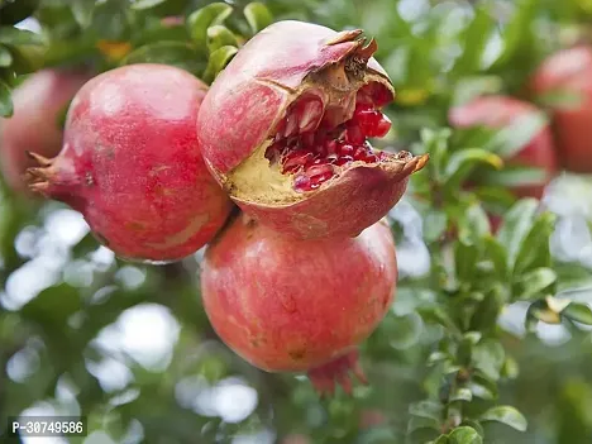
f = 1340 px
the ripe pomegranate at (304, 132) broader than 0.05 m
Write 1 for yes and 0 for no.
1
How far is the ripe pomegranate at (304, 132) away from the green leaf at (168, 56) (m)?
0.099
